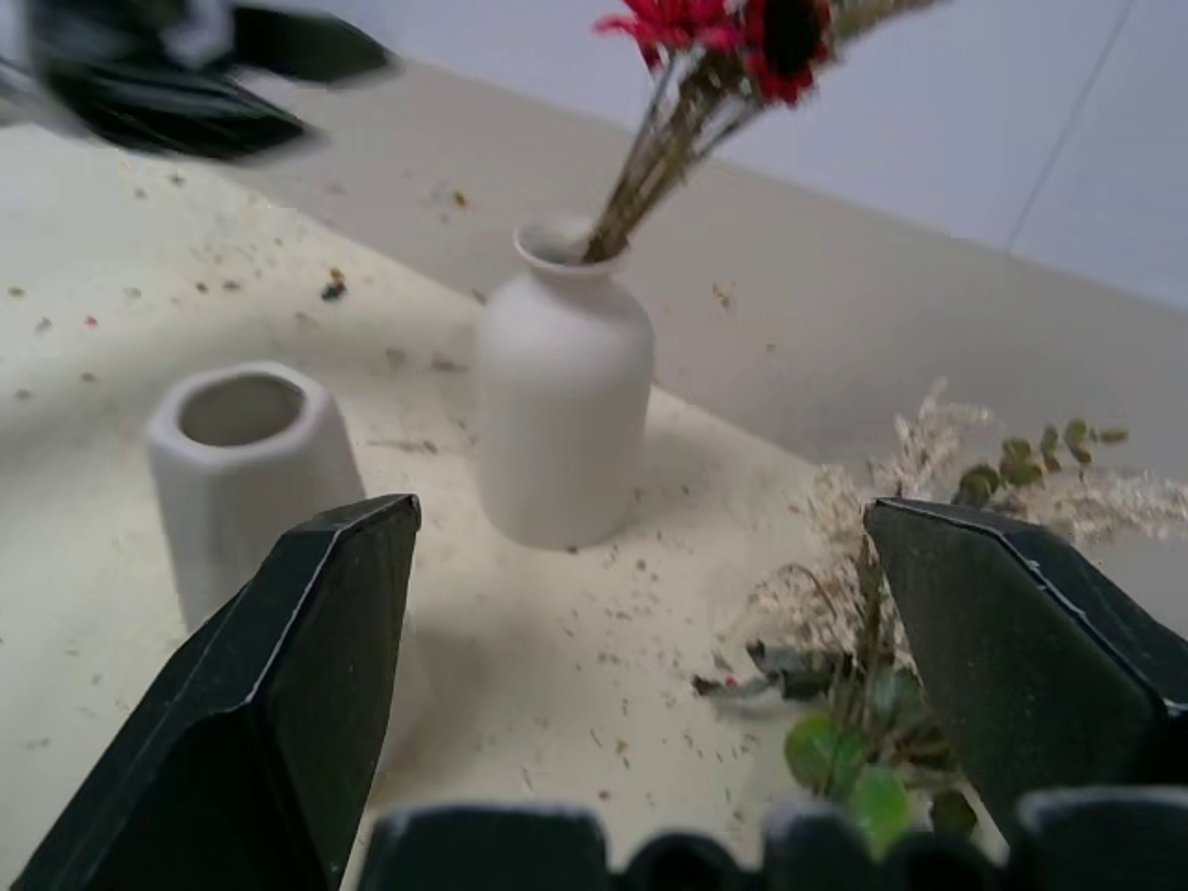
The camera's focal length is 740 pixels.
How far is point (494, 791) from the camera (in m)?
0.259
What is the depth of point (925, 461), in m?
0.291
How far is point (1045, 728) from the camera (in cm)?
6.8
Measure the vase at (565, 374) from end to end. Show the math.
Physical span ~ 14.6 cm
Opposite edges: (565, 216), (565, 548)
Span in pixels = 548 - 216 = 332 px
